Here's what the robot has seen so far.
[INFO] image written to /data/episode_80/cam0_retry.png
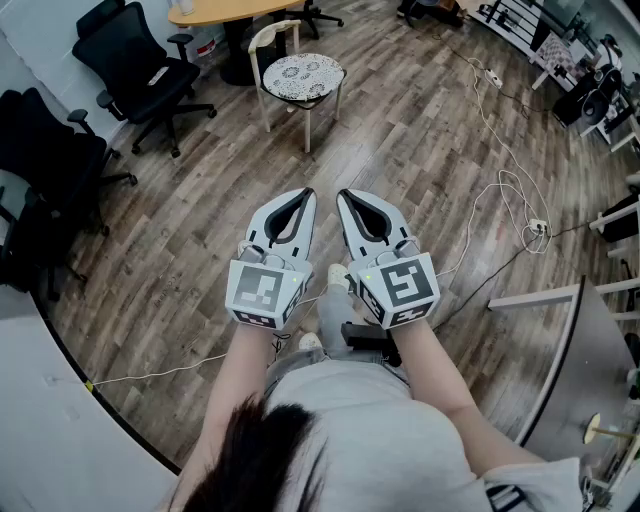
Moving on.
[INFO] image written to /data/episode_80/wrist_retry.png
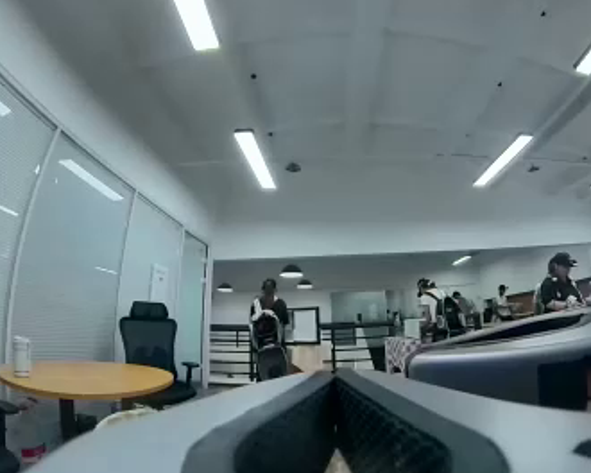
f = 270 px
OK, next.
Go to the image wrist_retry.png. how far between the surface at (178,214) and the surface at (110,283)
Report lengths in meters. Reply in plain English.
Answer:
I get 1.52 m.
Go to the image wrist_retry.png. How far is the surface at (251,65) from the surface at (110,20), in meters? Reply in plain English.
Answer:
That's roughly 1.54 m.
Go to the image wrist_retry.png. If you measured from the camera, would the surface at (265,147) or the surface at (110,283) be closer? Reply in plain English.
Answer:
The surface at (110,283) is in front.
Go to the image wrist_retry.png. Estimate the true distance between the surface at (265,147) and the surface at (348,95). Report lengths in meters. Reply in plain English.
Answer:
roughly 1.53 m
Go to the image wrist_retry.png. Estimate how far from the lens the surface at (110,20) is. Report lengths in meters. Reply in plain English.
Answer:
I'd say 1.94 m.
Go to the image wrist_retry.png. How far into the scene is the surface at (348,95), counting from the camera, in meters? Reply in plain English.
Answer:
It's roughly 3.12 m from the lens.
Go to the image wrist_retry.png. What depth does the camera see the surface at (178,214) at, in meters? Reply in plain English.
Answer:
About 3.61 m from the camera.
